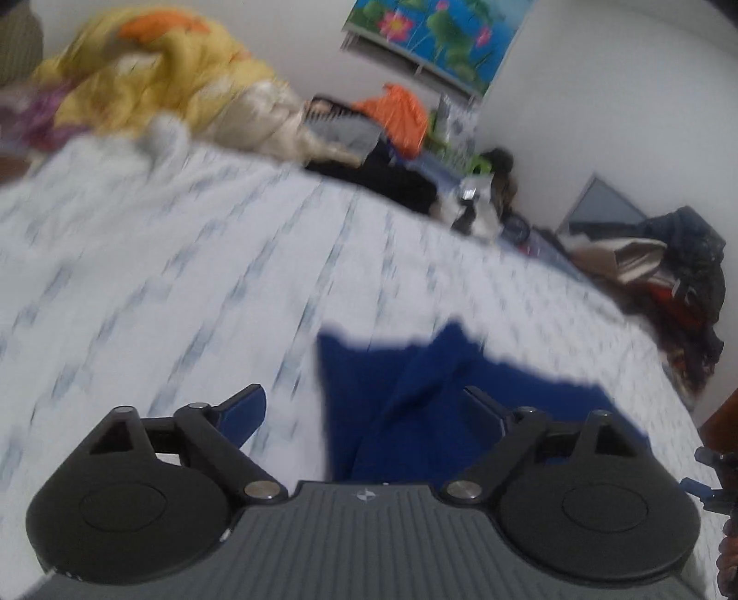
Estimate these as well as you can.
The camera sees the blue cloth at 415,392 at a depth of 25cm.
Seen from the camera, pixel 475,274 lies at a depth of 52cm.
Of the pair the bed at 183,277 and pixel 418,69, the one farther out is pixel 418,69.
